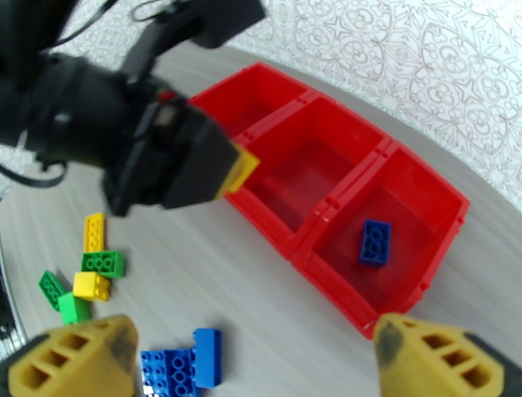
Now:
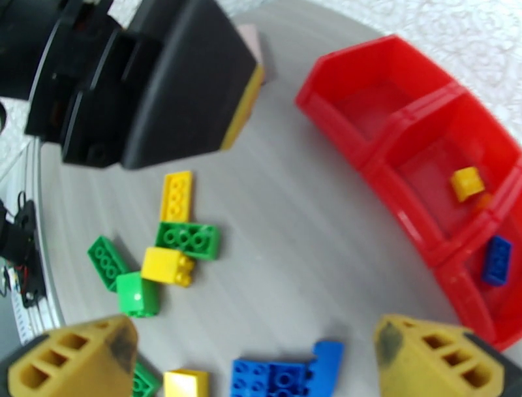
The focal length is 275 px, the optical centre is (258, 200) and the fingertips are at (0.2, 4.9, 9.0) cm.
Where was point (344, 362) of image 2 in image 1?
[226, 346]
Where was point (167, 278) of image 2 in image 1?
[89, 293]
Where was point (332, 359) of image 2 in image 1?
[209, 343]
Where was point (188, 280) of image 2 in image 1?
[106, 294]
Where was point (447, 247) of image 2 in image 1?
[294, 238]
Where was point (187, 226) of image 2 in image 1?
[101, 254]
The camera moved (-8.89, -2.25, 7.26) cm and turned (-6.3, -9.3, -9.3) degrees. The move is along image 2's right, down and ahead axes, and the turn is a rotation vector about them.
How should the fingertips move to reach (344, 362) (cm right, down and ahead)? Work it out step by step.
In image 1: (226, 346)
Lens distortion: too large to triangulate
Depth by eye ≈ 20.6 cm
Right of the camera ≈ 7.9 cm
Down from the camera ≈ 14.7 cm
Offset = (right, down, depth) - fingertips = (7.9, 14.7, 20.6) - (0.2, 4.9, 9.0) = (7.7, 9.8, 11.6) cm
If I closed now, would that point be between the fingertips? no
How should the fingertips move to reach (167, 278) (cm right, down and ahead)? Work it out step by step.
In image 1: (89, 293)
Lens distortion: too large to triangulate
Depth by eye ≈ 23.8 cm
Right of the camera ≈ -8.5 cm
Down from the camera ≈ 7.2 cm
Offset = (right, down, depth) - fingertips = (-8.5, 7.2, 23.8) - (0.2, 4.9, 9.0) = (-8.7, 2.3, 14.8) cm
If I closed now, would that point be between the fingertips? no
